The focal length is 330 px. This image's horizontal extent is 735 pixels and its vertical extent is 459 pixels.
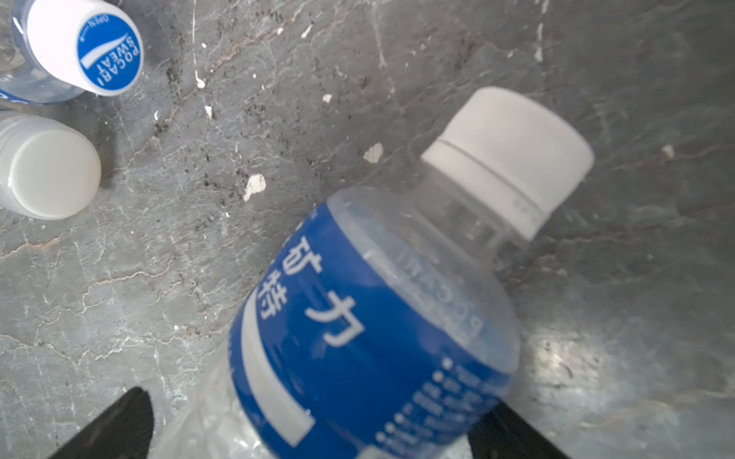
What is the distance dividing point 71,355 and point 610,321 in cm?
25.3

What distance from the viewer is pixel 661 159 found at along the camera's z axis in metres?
0.110

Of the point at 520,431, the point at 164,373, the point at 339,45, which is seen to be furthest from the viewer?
the point at 164,373

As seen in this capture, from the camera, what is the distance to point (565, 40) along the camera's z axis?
110mm

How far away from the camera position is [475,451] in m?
0.103

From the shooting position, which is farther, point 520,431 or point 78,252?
point 78,252

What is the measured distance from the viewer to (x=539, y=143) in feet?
0.237

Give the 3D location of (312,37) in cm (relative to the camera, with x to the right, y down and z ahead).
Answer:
(-2.2, -7.0, 12.2)

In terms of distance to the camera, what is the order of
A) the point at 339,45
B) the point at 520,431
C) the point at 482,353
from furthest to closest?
1. the point at 339,45
2. the point at 520,431
3. the point at 482,353

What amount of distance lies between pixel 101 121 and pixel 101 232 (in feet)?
0.179

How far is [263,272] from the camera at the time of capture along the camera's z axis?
136 mm

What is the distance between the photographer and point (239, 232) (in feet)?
0.447

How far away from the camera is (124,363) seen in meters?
0.156

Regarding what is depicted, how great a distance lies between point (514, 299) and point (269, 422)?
0.289 ft

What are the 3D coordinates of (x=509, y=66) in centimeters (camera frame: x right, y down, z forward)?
(4.4, -5.0, 11.3)

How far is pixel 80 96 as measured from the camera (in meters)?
0.145

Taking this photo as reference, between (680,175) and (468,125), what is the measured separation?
0.241 feet

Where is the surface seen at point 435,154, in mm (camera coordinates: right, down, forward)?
(15, -17, 79)

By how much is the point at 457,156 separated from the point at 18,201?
161 mm

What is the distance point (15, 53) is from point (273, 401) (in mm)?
145

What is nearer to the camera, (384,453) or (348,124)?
(384,453)

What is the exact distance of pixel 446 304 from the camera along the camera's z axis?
6.7 cm

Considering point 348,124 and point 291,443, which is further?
point 348,124
